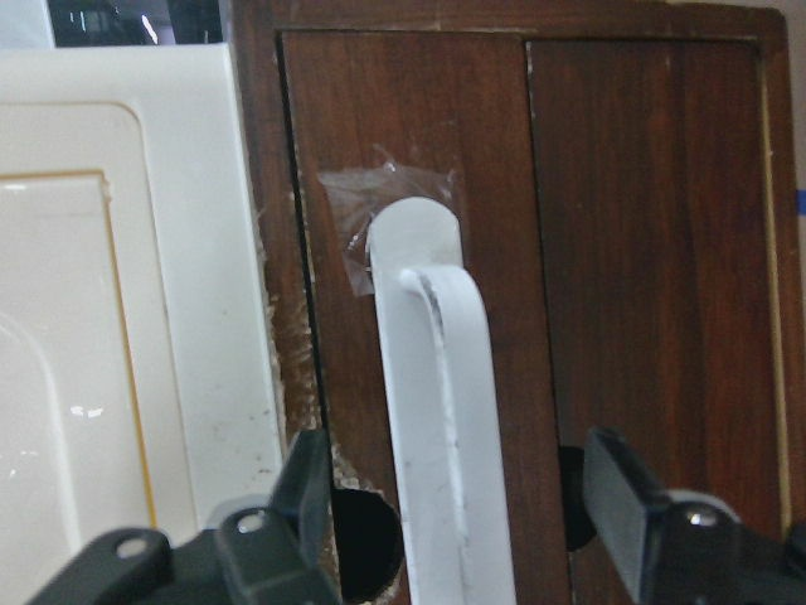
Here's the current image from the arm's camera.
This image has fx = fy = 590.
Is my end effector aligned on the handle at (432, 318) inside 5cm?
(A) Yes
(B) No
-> A
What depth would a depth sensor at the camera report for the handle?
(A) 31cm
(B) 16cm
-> B
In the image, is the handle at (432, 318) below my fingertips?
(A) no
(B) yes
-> A
